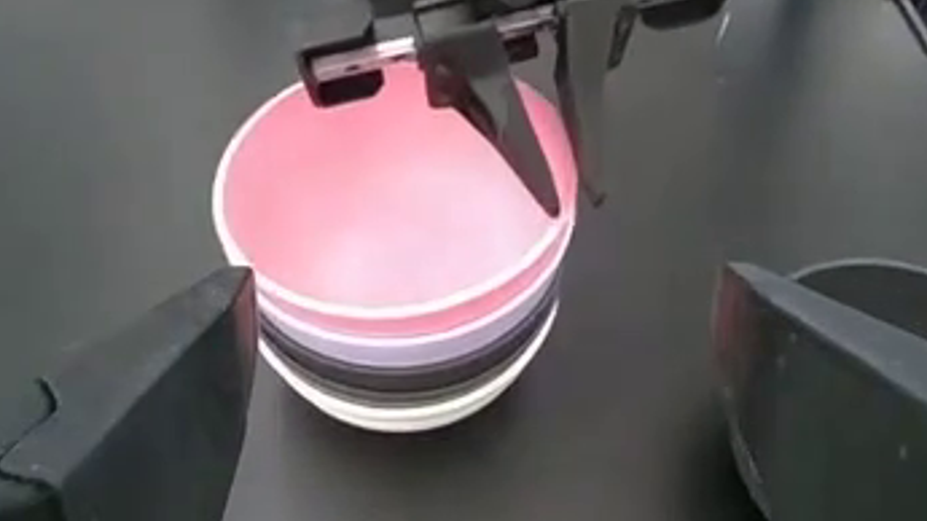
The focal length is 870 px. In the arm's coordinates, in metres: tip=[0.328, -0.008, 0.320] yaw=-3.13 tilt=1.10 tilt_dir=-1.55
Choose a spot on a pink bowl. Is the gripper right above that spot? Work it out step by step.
Pink bowl: at (380, 216)
Where the gripper would land: below the picture
Gap right in the picture ≈ -0.031 m
Gap up in the picture ≈ 0.212 m
Picture right, in the arm's axes = (cos(yaw), sin(yaw)) = (cos(-3.13), sin(-3.13)) = (-1.000, -0.012)
Picture up, in the arm's axes = (-sin(yaw), cos(yaw)) = (0.012, -1.000)
Move = gap right × picture right + gap up × picture up = -0.031 × (-1.000, -0.012) + 0.212 × (0.012, -1.000) = (0.034, -0.212) m
New position = tip + move = (0.328, -0.008) + (0.034, -0.212) = (0.362, -0.220) m
Length of the move = √(0.034² + (-0.212)²) = 0.215 m
Lined up (within 0.02 m)? 0.215 ≥ 0.02, so no
